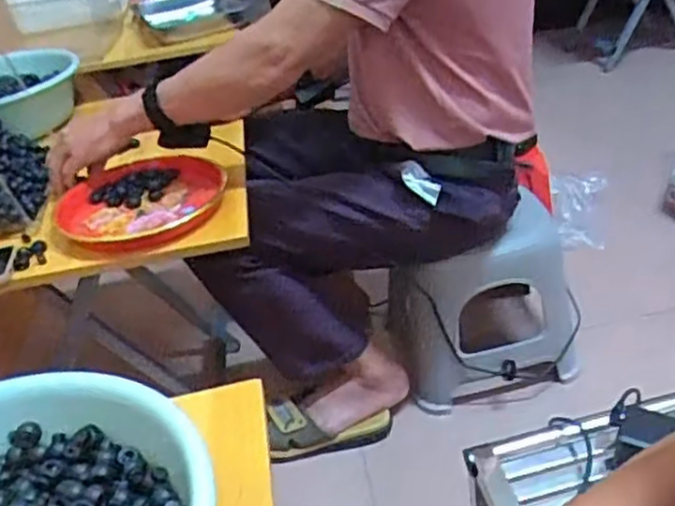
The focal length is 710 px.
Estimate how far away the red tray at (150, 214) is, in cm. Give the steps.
Edges: (54, 220), (225, 186)
Actual size ~ 23.3 cm
Apparent size = sqrt((225 - 54)**2 + (220 - 186)**2) = 174 px
Depth = focal length * actual size / apparent size = 710 * 23.3 / 174 = 95.1 cm
